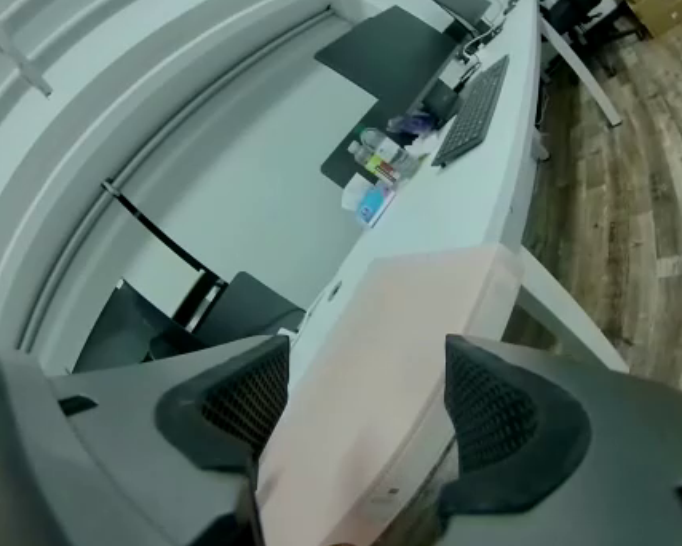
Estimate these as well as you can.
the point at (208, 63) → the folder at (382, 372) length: 136.2 cm
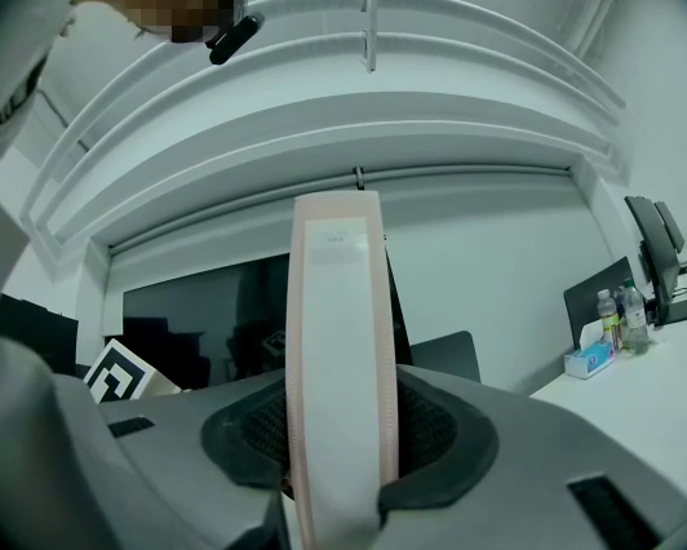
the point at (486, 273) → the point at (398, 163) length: 65.7 cm
